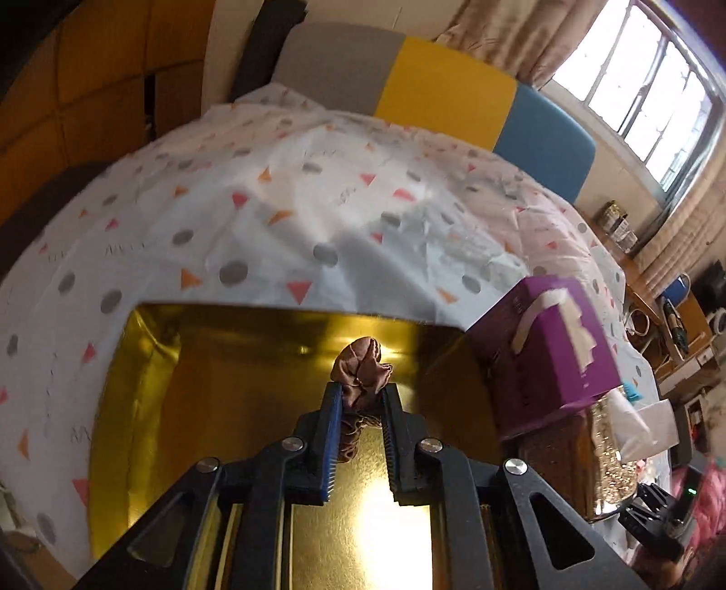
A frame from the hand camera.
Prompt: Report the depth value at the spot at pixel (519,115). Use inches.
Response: 23.3 inches

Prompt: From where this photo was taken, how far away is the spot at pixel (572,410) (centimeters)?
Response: 14.7 centimeters

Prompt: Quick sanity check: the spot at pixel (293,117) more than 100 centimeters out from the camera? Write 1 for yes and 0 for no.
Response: 0

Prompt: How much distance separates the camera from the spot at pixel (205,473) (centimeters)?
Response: 6.0 centimeters

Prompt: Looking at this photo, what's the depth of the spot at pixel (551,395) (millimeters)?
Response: 141 millimeters

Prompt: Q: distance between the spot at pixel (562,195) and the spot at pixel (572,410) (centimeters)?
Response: 93.5 centimeters

